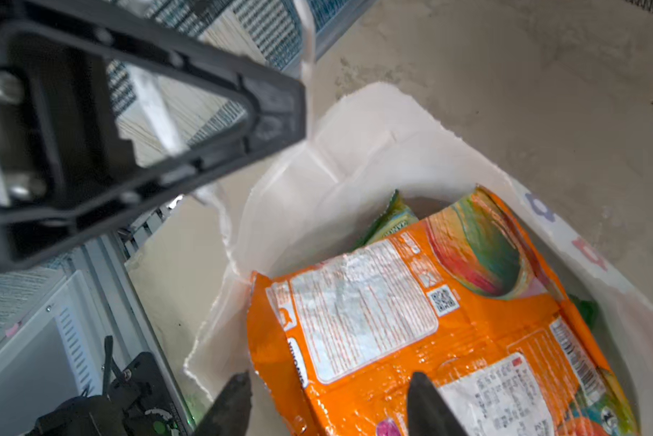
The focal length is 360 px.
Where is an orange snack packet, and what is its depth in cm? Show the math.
Location: (446, 301)
Opposite edges: (288, 428), (566, 295)
Size in the image = √((566 - 288)² + (428 - 295)²) = 308 px
Actual size ≈ 14.8 cm
Distance from the camera = focal length × actual size / size in the image = 360 × 14.8 / 308 = 17.3 cm
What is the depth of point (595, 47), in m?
0.411
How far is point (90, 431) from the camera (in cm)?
33.1
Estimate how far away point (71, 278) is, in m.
0.569
